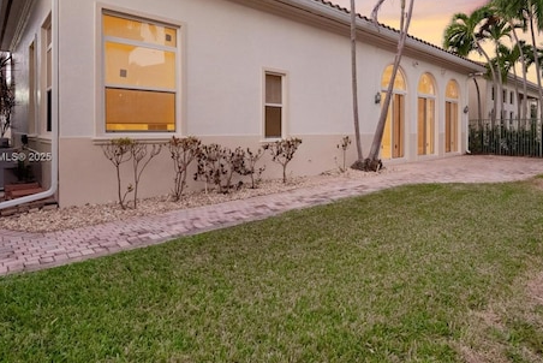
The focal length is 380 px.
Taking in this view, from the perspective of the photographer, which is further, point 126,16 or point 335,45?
point 335,45

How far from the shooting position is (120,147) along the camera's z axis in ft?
20.1

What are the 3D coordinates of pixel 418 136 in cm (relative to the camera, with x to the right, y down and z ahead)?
(573, -177, 1454)

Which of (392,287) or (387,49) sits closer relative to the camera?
(392,287)

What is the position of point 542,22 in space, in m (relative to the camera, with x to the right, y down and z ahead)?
(10.08, -5.93, 13.53)

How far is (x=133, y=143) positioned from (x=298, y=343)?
15.7 ft

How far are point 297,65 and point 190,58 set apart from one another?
317cm

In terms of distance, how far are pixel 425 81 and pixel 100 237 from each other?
13.9 meters

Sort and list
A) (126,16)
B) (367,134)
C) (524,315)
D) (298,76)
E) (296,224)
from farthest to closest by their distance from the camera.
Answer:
(367,134) → (298,76) → (126,16) → (296,224) → (524,315)

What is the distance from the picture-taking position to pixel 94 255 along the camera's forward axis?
4.10 m

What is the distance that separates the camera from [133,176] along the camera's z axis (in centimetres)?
669

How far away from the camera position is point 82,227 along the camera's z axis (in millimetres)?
5192

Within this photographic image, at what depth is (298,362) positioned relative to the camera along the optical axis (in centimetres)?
224

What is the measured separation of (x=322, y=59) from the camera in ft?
33.2

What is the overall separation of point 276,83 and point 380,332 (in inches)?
294

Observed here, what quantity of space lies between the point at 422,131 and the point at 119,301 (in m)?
14.1

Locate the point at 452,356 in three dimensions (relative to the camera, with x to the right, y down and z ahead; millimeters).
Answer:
(1073, 1027, 2293)

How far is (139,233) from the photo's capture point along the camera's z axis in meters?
4.91

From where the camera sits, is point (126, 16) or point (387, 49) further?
point (387, 49)

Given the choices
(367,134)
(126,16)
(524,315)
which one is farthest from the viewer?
(367,134)

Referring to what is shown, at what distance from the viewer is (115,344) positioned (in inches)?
93.8

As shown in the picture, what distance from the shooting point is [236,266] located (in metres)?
3.68

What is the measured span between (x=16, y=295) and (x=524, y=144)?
63.6 feet
